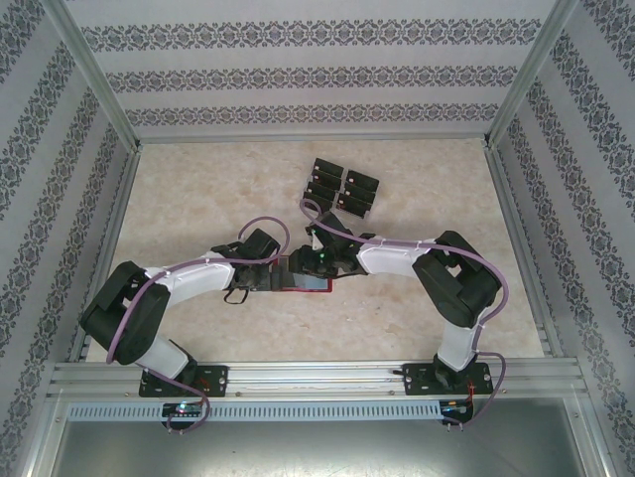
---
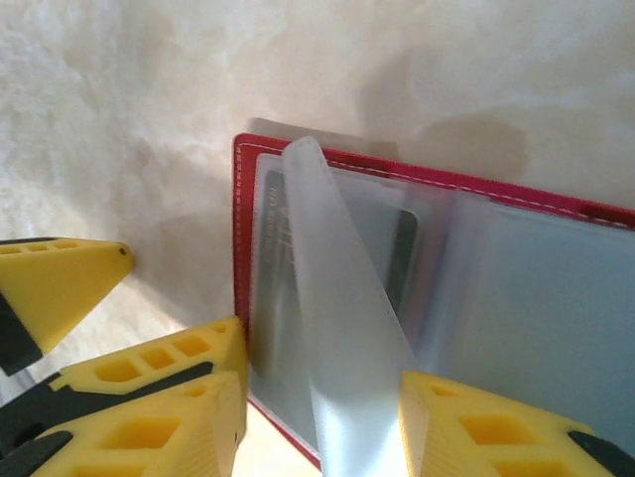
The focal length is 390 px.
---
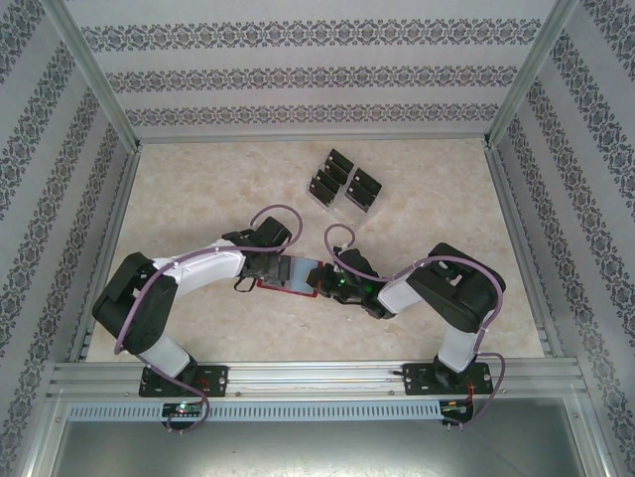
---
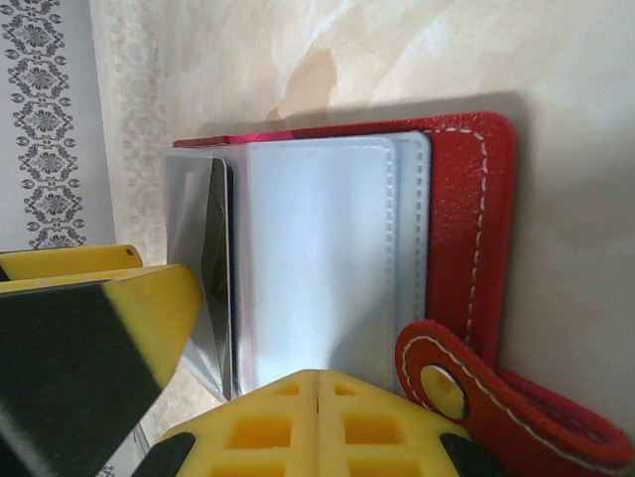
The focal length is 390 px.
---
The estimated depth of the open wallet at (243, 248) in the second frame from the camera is 0.14 metres.
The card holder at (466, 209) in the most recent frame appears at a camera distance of 0.07 metres.
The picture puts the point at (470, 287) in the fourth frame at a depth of 0.07 metres.
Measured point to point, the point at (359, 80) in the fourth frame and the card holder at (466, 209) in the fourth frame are 0.04 metres apart.
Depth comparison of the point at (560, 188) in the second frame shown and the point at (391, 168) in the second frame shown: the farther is the point at (391, 168) in the second frame shown.
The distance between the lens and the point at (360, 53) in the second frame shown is 0.10 metres.
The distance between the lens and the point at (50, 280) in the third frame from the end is 0.18 metres.
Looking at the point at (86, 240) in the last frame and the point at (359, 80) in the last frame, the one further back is the point at (86, 240) in the last frame.
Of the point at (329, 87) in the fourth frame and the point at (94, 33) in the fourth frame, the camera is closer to the point at (329, 87) in the fourth frame.
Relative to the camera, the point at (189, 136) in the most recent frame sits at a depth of 0.20 metres.
